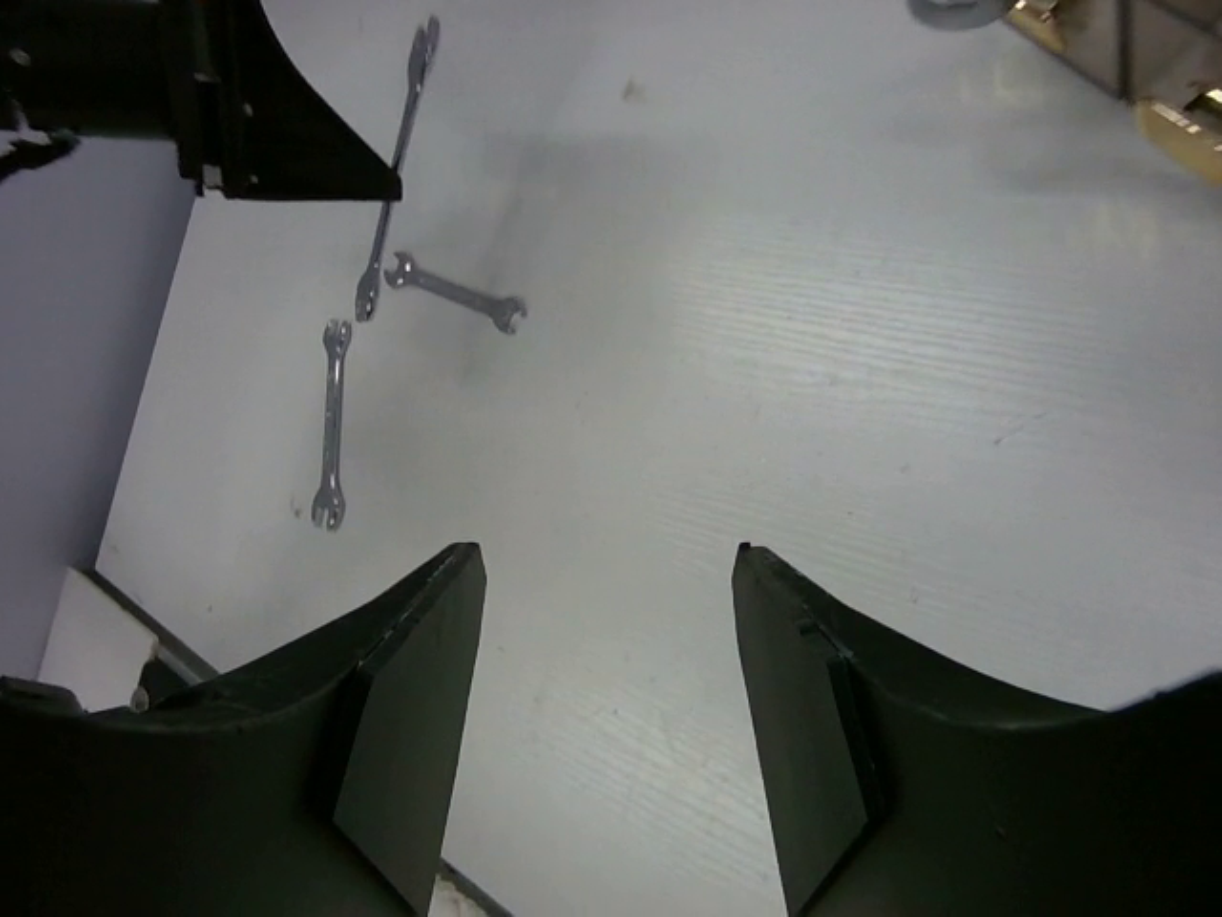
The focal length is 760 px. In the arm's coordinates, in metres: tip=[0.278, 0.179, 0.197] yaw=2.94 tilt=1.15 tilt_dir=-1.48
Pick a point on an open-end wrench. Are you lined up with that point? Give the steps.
Open-end wrench: pixel (329, 501)
Spot straight below the gripper: (873, 588)
Error right in the picture ≈ -0.355 m
Error up in the picture ≈ 0.066 m
Picture right, in the arm's axes = (cos(yaw), sin(yaw)) = (cos(2.94), sin(2.94)) = (-0.980, 0.200)
Picture up, in the arm's axes = (-sin(yaw), cos(yaw)) = (-0.200, -0.980)
Move = error right × picture right + error up × picture up = -0.355 × (-0.980, 0.200) + 0.066 × (-0.200, -0.980) = (0.335, -0.136) m
New position = tip + move = (0.278, 0.179) + (0.335, -0.136) = (0.613, 0.043) m
Length of the move = √(0.335² + (-0.136)²) = 0.362 m
Lined up (within 0.02 m)? 0.362 ≥ 0.02, so no
